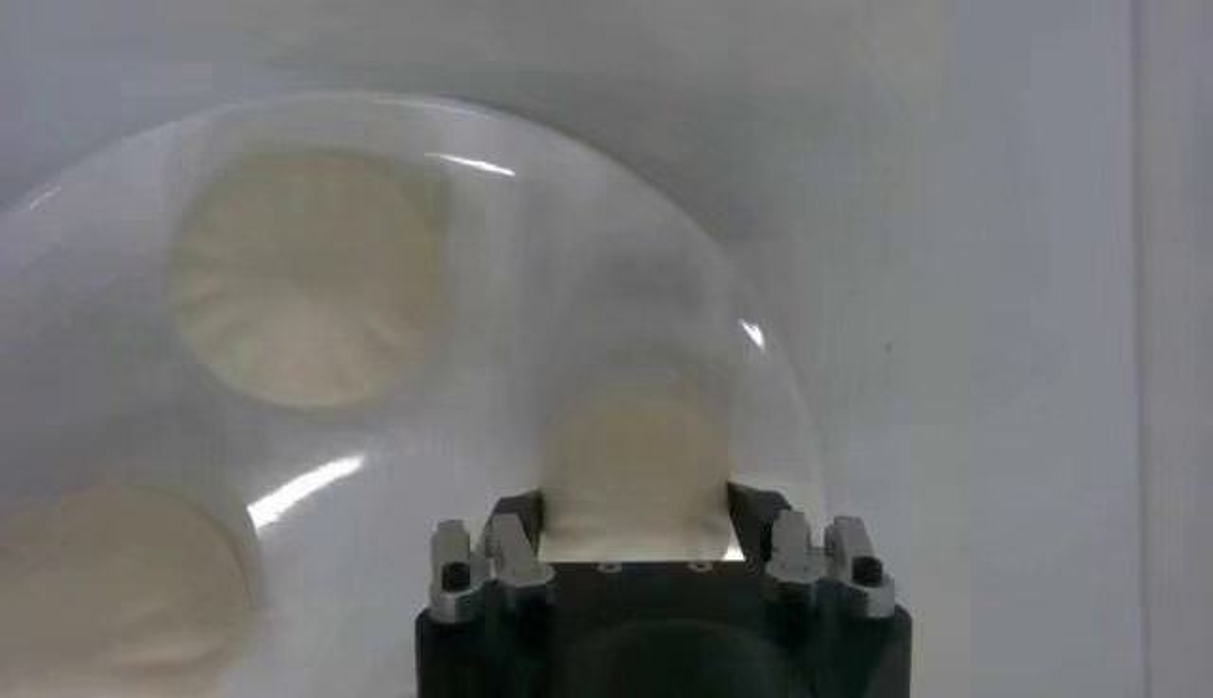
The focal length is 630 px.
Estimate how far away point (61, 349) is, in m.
0.188
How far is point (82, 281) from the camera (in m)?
0.186
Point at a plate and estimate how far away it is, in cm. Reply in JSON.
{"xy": [596, 291], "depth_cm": 23.2}
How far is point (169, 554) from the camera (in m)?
0.201
